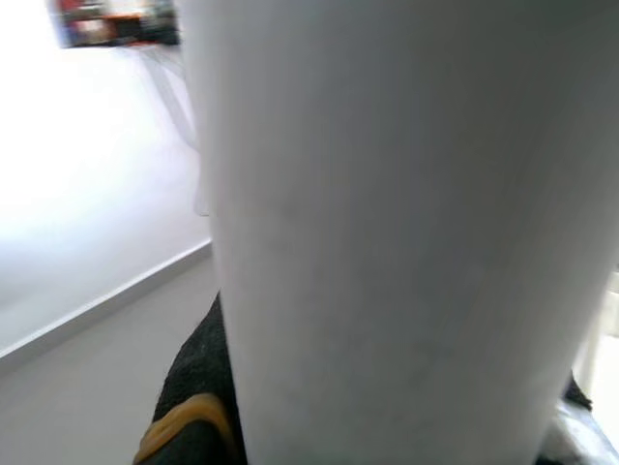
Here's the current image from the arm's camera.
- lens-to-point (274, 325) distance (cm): 6.0
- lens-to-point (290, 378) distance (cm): 6.2
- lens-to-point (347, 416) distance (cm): 6.3
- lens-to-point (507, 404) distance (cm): 6.1
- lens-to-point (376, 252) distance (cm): 5.0
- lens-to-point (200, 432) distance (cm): 6.1
